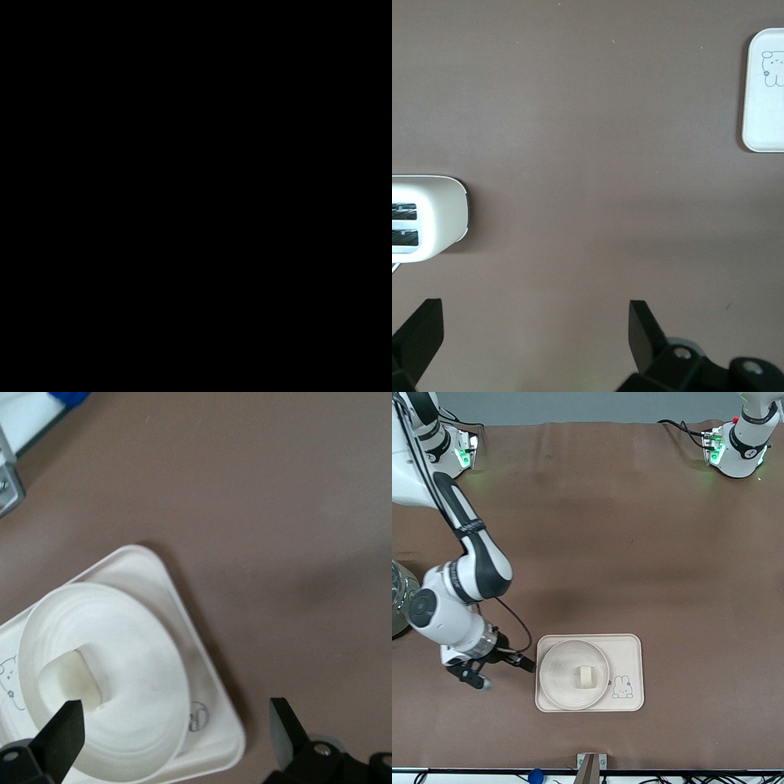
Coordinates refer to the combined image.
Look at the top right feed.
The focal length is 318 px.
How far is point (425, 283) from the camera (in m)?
0.668
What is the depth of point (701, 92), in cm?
59.3
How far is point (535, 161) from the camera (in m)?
0.624
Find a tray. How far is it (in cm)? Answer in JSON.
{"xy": [773, 114], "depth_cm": 58.7}
